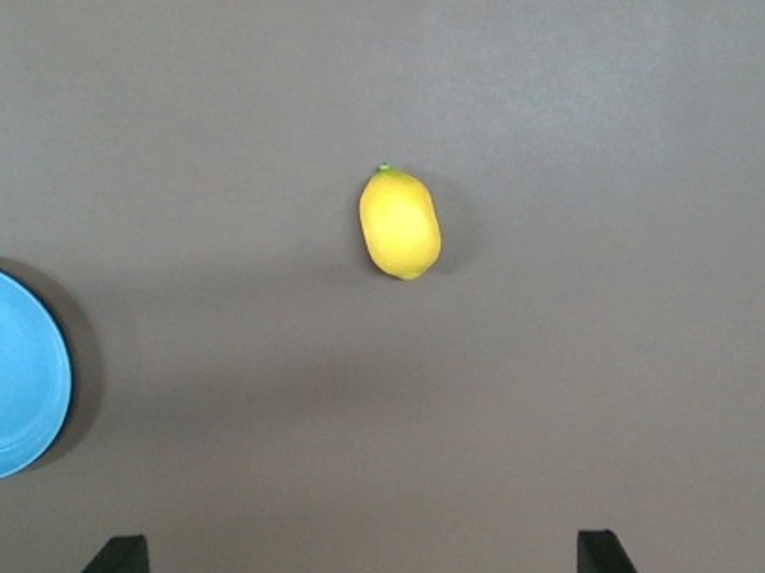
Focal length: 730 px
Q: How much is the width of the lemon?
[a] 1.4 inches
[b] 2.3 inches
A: b
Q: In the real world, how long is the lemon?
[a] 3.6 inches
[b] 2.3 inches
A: a
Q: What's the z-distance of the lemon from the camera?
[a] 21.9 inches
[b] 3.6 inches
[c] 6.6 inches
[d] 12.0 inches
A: a
